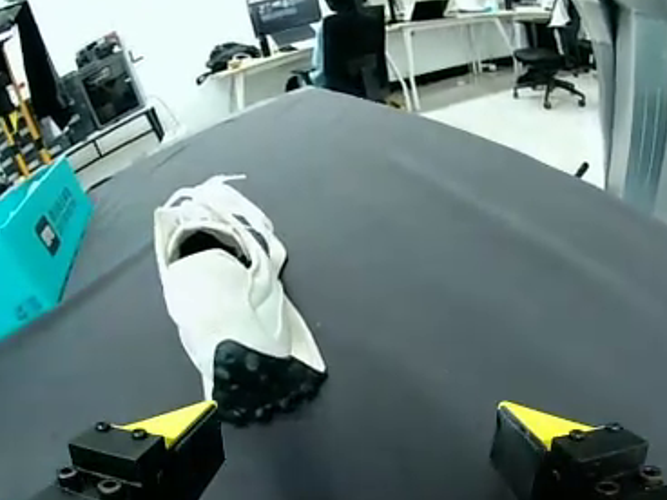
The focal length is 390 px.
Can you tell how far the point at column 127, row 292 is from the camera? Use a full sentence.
From the viewpoint of this photo, the point at column 127, row 292 is 0.415 meters away.

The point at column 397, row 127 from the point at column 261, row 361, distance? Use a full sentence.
The distance separating the point at column 397, row 127 and the point at column 261, row 361 is roughly 0.512 meters.

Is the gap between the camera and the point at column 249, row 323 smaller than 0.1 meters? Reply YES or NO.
NO.

